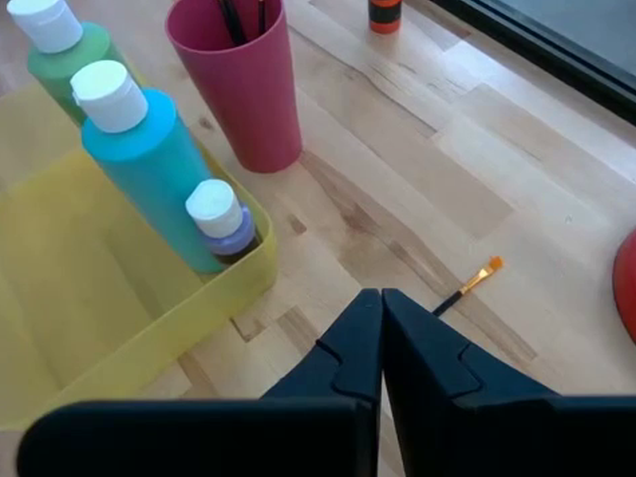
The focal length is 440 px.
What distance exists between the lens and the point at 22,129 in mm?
389

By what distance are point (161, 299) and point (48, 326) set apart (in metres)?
0.084

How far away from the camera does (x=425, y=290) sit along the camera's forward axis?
306 millimetres

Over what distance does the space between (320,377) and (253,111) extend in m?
0.265

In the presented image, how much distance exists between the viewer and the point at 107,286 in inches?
13.43

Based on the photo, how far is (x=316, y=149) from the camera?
0.380m

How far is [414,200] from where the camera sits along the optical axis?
34.3cm

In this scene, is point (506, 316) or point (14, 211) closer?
point (506, 316)

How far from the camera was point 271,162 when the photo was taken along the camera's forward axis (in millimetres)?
360

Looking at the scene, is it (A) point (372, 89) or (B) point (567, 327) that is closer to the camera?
(B) point (567, 327)

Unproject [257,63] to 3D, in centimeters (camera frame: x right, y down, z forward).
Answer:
(-3.6, -10.7, 26.8)

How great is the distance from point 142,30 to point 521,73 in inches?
15.88

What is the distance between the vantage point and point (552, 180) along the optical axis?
1.100 feet

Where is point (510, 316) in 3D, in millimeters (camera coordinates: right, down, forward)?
(131, 53, 289)

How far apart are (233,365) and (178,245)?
88 mm

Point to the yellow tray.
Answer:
(83, 361)

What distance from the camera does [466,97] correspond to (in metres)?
0.388

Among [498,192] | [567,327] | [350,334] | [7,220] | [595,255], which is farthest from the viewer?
[7,220]
